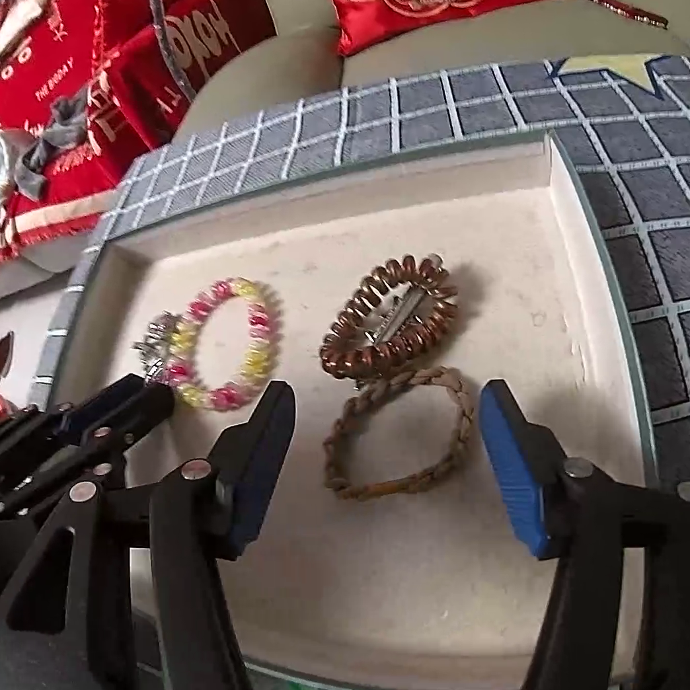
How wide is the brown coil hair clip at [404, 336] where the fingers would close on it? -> roughly 3.9 cm
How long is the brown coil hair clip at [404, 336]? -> roughly 6.0 cm
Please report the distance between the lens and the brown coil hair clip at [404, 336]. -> roughly 15.6 cm
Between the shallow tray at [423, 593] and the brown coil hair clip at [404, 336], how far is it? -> roughly 9.8 cm
